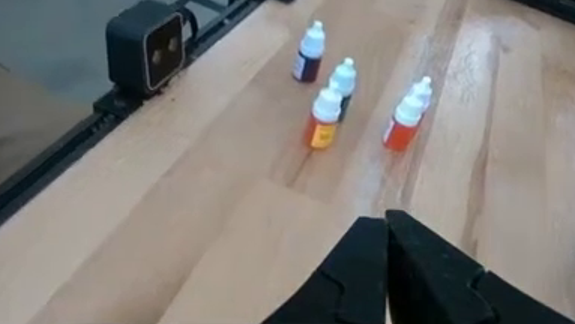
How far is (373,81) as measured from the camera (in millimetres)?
400

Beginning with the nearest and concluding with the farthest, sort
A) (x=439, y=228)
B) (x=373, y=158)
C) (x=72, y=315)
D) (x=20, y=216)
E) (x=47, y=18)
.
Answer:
1. (x=72, y=315)
2. (x=20, y=216)
3. (x=439, y=228)
4. (x=373, y=158)
5. (x=47, y=18)

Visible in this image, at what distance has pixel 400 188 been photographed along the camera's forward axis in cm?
31.6

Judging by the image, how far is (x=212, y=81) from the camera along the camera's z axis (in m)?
0.359

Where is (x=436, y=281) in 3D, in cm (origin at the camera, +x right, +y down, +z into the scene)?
(2.2, 1.8, 7.1)

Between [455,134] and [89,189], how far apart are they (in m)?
0.257

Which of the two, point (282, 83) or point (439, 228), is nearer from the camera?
point (439, 228)

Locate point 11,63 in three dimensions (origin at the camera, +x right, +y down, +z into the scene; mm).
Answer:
(-838, -302, 1581)

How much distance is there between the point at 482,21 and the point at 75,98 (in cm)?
130.0

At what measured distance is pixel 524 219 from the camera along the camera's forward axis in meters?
0.317

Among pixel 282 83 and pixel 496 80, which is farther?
pixel 496 80

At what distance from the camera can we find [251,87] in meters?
0.362

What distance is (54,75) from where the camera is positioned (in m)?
1.575

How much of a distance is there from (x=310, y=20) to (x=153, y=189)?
244 mm

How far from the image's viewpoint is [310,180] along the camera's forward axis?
30.7cm

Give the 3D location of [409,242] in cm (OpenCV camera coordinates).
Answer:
(2.2, 1.4, 8.7)

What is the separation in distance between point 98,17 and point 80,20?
0.202 ft

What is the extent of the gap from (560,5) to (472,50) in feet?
0.663

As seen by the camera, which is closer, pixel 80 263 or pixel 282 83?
pixel 80 263

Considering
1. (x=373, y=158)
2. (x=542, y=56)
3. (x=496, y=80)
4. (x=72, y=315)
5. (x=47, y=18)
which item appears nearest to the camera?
(x=72, y=315)

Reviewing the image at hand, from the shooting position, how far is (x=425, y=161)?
1.116ft

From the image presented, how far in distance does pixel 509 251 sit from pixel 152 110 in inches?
9.60

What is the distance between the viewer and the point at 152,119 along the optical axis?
0.321 m
